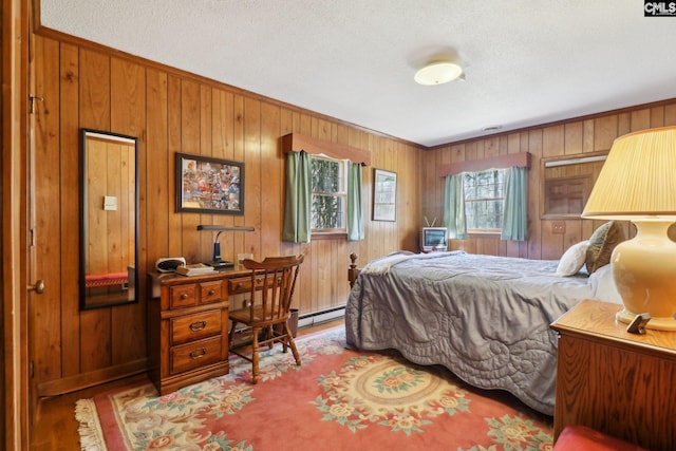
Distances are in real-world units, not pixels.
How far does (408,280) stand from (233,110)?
2.23 metres

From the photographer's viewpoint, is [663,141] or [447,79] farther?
[447,79]

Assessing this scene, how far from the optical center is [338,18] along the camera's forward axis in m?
2.02

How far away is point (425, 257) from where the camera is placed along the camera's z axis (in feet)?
10.8

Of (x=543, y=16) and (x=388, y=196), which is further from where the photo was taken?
(x=388, y=196)

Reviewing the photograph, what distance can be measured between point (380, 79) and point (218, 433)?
9.38ft

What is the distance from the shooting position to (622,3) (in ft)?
6.08

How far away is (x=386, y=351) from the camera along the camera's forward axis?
9.42 feet

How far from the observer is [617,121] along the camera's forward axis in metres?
3.58

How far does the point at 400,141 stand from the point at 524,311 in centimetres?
338

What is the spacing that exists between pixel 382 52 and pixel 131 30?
5.67ft

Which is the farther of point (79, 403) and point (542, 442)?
point (79, 403)

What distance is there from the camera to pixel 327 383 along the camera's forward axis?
7.56 feet

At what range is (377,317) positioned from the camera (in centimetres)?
285

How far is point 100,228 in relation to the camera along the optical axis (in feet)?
7.68

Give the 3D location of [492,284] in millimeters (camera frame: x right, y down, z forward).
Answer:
(1067, 408, 2227)

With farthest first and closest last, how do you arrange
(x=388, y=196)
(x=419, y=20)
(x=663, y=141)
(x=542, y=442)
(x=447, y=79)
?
1. (x=388, y=196)
2. (x=447, y=79)
3. (x=419, y=20)
4. (x=542, y=442)
5. (x=663, y=141)

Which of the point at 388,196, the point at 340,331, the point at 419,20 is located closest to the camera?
the point at 419,20

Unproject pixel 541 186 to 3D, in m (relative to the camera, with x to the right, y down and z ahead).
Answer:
(2.61, -0.50, 4.14)

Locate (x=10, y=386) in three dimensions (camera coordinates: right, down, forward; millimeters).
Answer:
(-741, 363, 729)

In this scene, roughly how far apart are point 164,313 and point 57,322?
74 centimetres

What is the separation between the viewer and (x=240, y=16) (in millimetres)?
2014

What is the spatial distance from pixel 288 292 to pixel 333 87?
192cm
